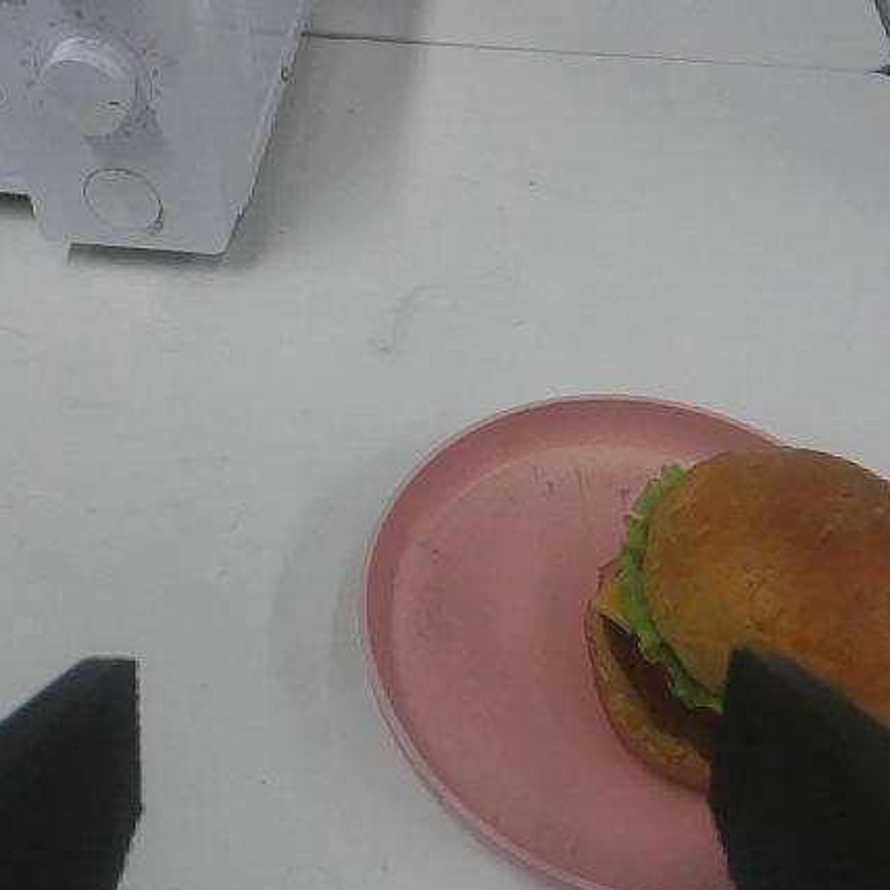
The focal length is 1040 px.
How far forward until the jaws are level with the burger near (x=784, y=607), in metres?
0.166 metres.
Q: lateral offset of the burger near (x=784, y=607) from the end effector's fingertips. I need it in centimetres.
10.7 centimetres to the right.
